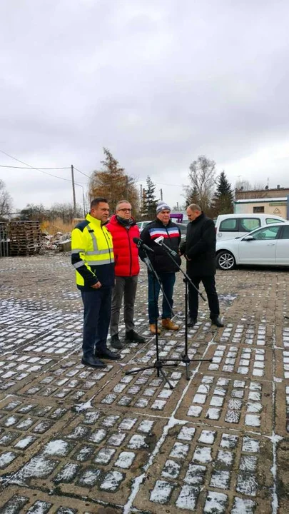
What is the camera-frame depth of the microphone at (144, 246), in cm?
413.5
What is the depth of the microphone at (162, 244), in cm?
404.3
